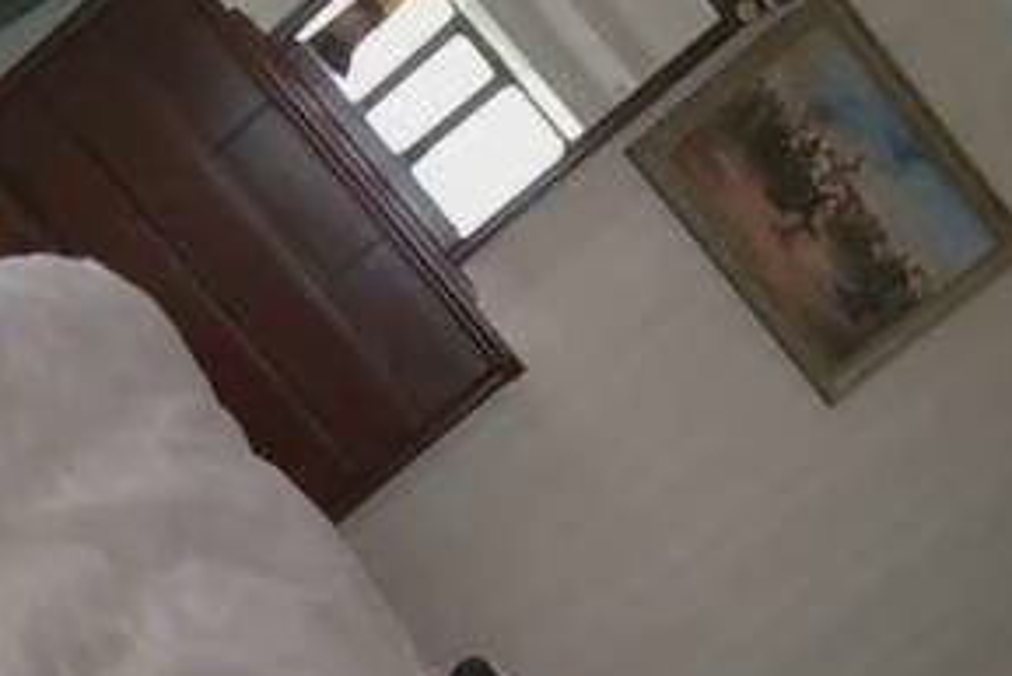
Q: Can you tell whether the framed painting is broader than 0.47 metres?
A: Yes
